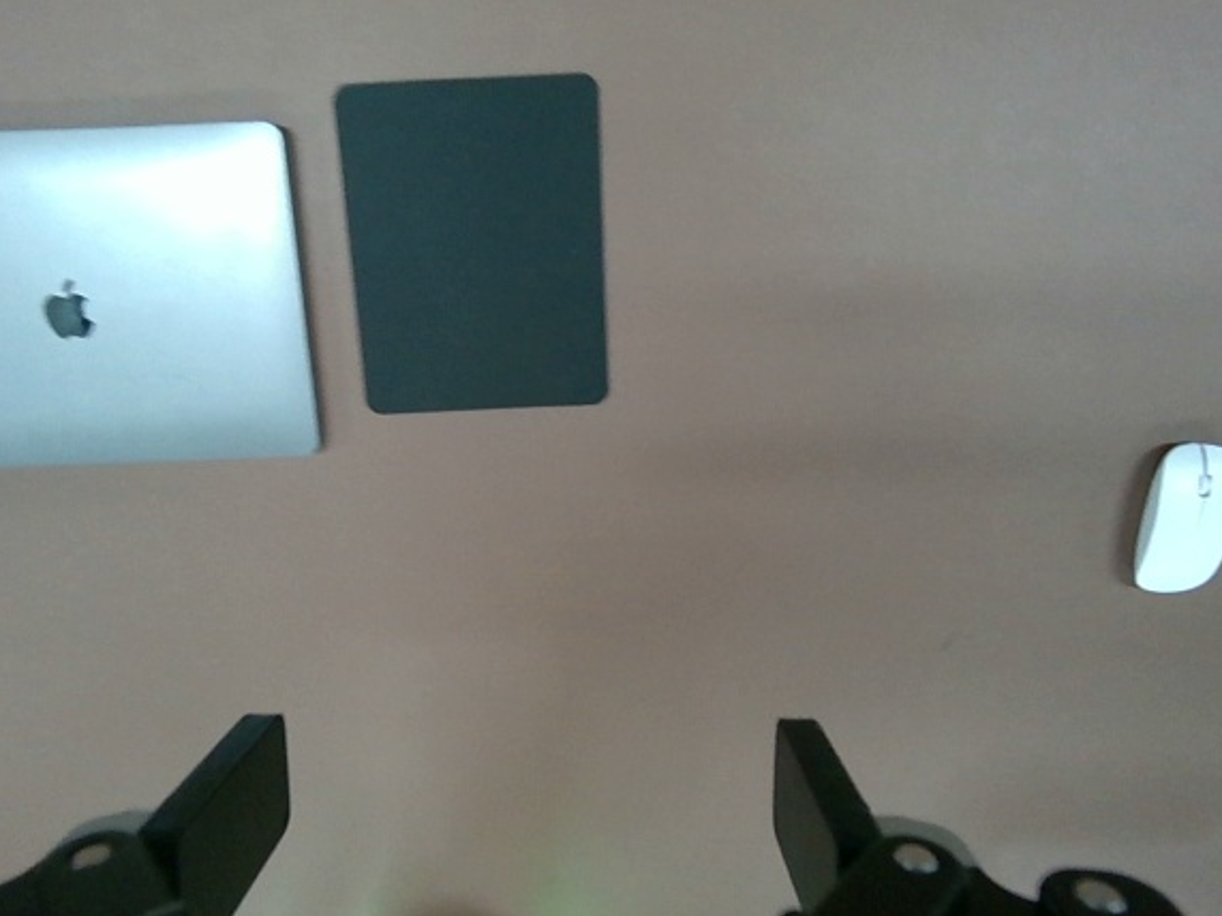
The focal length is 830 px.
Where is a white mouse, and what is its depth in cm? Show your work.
Location: (1186, 533)
Endpoints: (1172, 592), (1207, 446)
Apparent size = √((1207 - 1172)² + (592 - 446)²) = 150 px
Physical size ≈ 10.8 cm
Depth = focal length × physical size / apparent size = 830 × 10.8 / 150 = 59.8 cm
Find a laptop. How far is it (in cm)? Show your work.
Location: (97, 298)
Endpoints: (93, 130), (105, 461)
Apparent size = √((105 - 93)² + (461 - 130)²) = 331 px
Physical size ≈ 21.2 cm
Depth = focal length × physical size / apparent size = 830 × 21.2 / 331 = 53.2 cm
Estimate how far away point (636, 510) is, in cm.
58.6
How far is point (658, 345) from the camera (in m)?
0.55
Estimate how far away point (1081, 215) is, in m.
0.54
